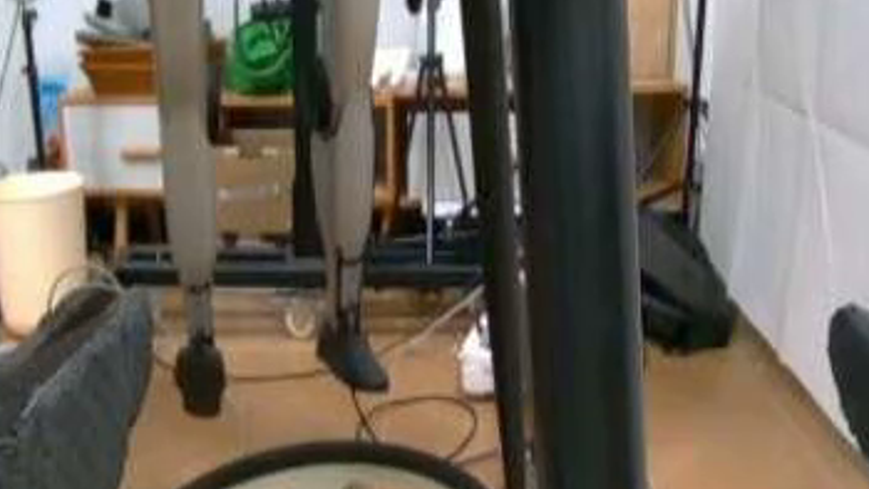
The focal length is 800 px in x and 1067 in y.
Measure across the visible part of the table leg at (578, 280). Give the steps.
Real size: about 4.4 cm
Edges: (528, 284), (637, 277)
Size in pixels = sqrt((637 - 528)^2 + (284 - 277)^2) = 109 px
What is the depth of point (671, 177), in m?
2.260
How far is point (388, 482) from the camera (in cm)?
54.1
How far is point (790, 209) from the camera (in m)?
1.582
